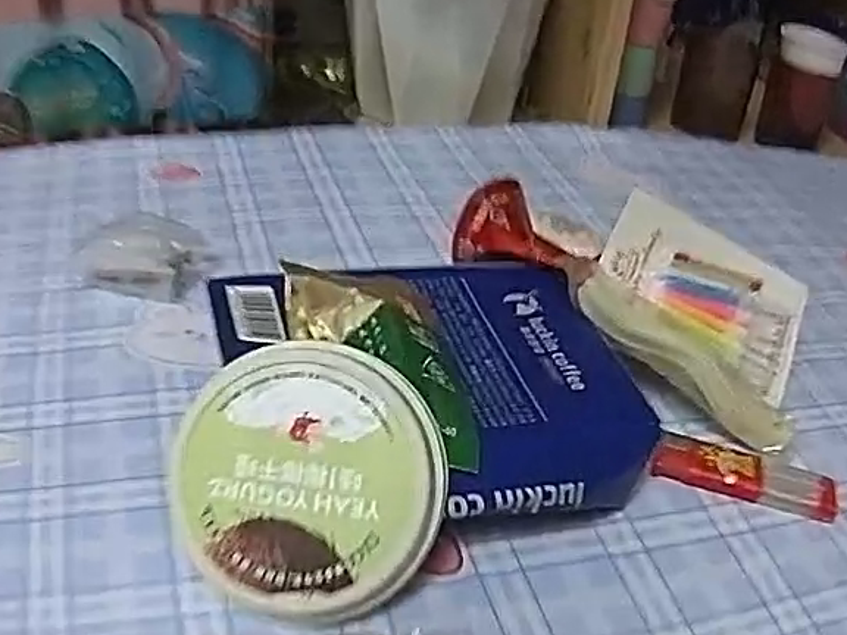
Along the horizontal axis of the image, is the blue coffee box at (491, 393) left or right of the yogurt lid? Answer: Right
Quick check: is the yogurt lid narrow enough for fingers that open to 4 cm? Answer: No
